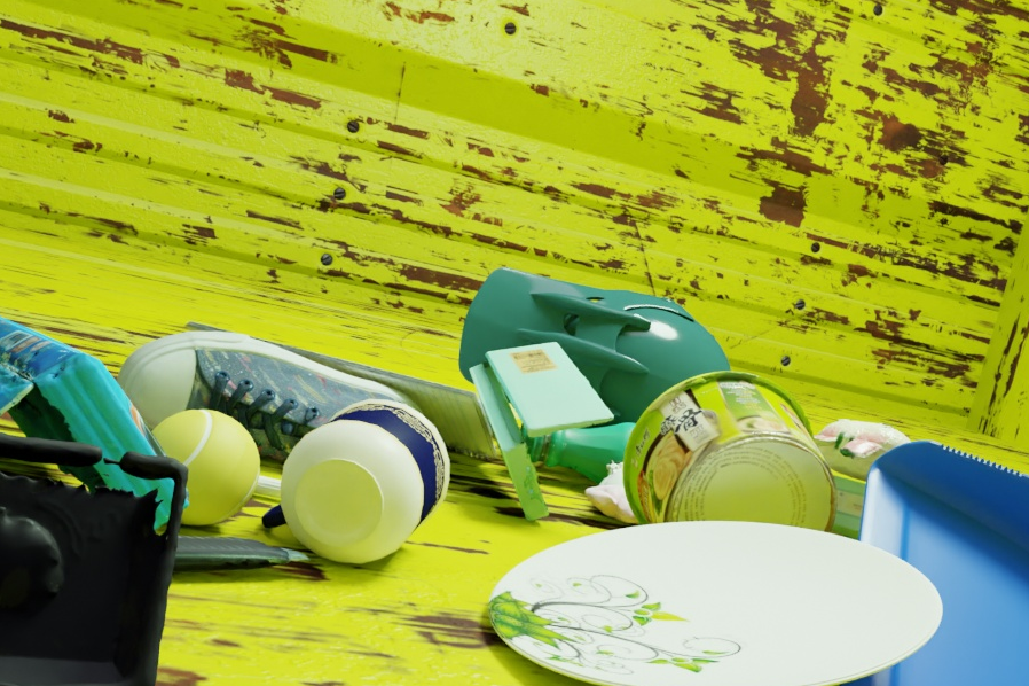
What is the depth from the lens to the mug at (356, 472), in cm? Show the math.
Edge pixels: (404, 403), (322, 557)
Real span across the view ~ 10.0 cm
Apparent span = sqrt((404 - 322)**2 + (557 - 403)**2) = 174 px
Focal length ~ 1050 px
Distance from the camera = focal length * real span / apparent span = 1050 * 10.0 / 174 = 60.3 cm
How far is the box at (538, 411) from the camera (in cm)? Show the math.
Edge pixels: (483, 362), (545, 516)
Real span across the view ~ 13.4 cm
Apparent span = sqrt((545 - 483)**2 + (516 - 362)**2) = 166 px
Distance from the camera = focal length * real span / apparent span = 1050 * 13.4 / 166 = 84.8 cm
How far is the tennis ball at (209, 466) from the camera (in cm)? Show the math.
Edge pixels: (187, 409), (223, 522)
Real span across the view ~ 6.6 cm
Apparent span = sqrt((223 - 187)**2 + (522 - 409)**2) = 119 px
Distance from the camera = focal length * real span / apparent span = 1050 * 6.6 / 119 = 58.2 cm
